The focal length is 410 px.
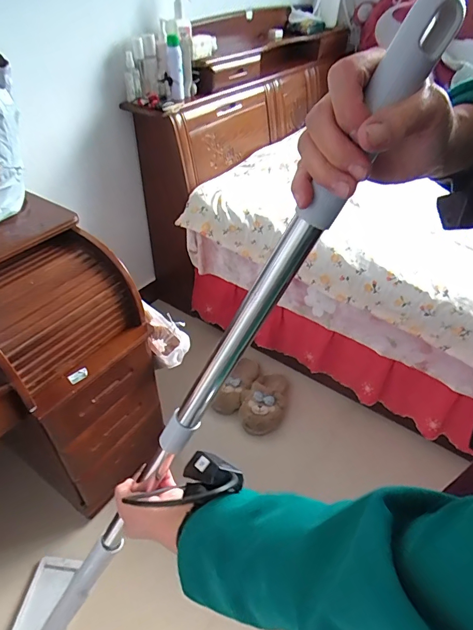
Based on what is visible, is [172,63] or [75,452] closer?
[75,452]

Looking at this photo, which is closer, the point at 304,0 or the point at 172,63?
the point at 172,63

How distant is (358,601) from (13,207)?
993 mm

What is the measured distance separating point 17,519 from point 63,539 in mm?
151

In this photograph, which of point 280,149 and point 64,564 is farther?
point 280,149

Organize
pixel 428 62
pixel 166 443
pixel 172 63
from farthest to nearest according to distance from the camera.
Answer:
pixel 172 63, pixel 166 443, pixel 428 62

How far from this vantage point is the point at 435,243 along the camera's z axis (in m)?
1.264

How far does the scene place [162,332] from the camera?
3.668ft

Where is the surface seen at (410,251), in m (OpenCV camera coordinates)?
(0.547, -0.200, 1.281)

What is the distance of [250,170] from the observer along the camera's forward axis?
147.2 cm

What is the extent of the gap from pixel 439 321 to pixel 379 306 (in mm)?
153

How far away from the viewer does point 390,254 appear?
1.265 metres

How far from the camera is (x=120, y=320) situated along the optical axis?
0.922 meters

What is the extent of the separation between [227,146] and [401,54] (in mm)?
1319

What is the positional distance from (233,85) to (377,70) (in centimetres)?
136.3

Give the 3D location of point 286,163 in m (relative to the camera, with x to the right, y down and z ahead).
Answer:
(0.188, -0.566, 1.516)

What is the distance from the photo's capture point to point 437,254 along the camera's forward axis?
126.9cm

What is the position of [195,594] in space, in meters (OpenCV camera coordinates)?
(-0.035, 0.236, 0.343)

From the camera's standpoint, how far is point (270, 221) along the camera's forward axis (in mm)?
1255

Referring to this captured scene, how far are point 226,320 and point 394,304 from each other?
0.632 metres

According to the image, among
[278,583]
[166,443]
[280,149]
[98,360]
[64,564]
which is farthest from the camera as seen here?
[280,149]

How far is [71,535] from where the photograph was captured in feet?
3.614

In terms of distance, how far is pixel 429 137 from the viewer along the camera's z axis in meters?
0.252
